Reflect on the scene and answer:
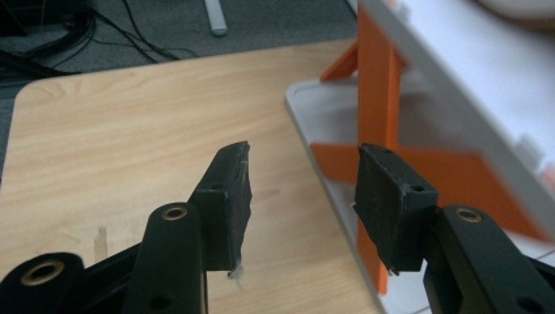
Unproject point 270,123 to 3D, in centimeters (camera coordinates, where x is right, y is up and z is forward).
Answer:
(-0.8, 3.7, 30.9)

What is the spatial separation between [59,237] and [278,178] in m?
0.190

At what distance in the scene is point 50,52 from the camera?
116.0 centimetres

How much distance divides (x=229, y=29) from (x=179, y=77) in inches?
44.65

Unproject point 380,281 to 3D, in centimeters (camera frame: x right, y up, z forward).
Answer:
(7.7, -9.4, 21.3)

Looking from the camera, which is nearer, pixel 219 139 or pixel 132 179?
pixel 132 179

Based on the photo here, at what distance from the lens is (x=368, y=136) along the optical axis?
18.5cm

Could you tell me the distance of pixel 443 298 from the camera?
0.213 ft

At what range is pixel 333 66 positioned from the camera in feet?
1.042

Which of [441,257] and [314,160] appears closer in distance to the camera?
[441,257]

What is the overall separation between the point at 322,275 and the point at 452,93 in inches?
6.81

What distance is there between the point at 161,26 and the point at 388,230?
1.488 metres

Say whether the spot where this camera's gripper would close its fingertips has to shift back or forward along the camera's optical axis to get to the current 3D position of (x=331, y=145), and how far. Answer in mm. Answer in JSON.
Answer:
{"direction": "forward", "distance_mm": 130}

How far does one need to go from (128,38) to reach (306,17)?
2.794 ft

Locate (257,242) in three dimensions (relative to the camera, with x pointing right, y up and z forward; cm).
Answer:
(-1.7, -7.3, 24.4)

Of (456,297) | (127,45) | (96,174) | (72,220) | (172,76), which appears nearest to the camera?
(456,297)

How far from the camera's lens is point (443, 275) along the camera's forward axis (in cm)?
6.8

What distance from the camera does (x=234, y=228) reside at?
80 mm

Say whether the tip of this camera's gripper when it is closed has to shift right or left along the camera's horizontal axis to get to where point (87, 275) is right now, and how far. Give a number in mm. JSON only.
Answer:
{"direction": "left", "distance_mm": 50}

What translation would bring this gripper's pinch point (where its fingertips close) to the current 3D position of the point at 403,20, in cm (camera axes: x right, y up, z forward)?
(5.1, 7.3, 2.1)

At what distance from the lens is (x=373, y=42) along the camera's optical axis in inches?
6.31

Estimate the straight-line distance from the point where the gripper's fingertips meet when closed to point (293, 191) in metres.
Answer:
0.159

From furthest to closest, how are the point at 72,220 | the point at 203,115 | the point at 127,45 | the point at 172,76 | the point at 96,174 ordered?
the point at 127,45 → the point at 172,76 → the point at 203,115 → the point at 96,174 → the point at 72,220

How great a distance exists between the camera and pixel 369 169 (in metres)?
0.093

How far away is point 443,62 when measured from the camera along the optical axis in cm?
12.4

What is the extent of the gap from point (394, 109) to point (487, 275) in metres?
0.123

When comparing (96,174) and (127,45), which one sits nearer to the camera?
(96,174)
